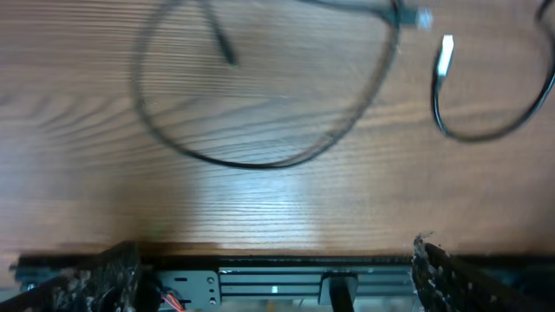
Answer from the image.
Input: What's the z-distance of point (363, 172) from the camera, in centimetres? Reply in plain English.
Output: The depth of point (363, 172) is 30.1 centimetres.
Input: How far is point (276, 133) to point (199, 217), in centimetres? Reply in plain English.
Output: The vector from point (276, 133) to point (199, 217) has a length of 13.8 centimetres.
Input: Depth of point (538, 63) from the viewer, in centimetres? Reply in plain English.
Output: Seen from the camera, point (538, 63) lies at a depth of 25.0 centimetres.
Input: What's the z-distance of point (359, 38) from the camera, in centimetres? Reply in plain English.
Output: From the viewpoint of this photo, point (359, 38) is 23.7 centimetres away.
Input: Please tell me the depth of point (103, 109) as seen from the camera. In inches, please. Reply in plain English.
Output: Point (103, 109) sits 10.3 inches from the camera.
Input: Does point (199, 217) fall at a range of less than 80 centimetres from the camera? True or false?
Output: True
